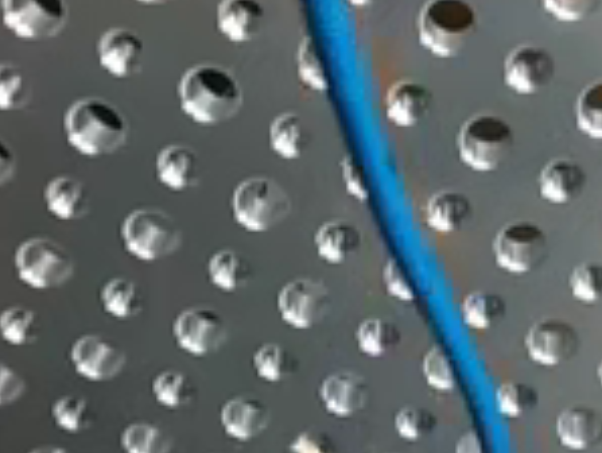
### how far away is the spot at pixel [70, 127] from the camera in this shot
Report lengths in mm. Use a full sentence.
The range from the camera to the spot at pixel [70, 127] is 210 mm.

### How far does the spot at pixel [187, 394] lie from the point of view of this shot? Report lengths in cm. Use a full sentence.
Along the camera's viewing axis, the spot at pixel [187, 394] is 23.4 cm out.

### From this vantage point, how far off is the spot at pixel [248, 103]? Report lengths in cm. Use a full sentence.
The estimated depth of the spot at pixel [248, 103] from the camera is 20.4 cm.

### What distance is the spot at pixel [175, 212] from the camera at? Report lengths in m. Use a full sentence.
Looking through the camera, the spot at pixel [175, 212] is about 0.215 m away.

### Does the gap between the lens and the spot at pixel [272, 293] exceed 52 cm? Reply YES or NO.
NO

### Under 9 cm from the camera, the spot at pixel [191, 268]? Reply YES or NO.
NO

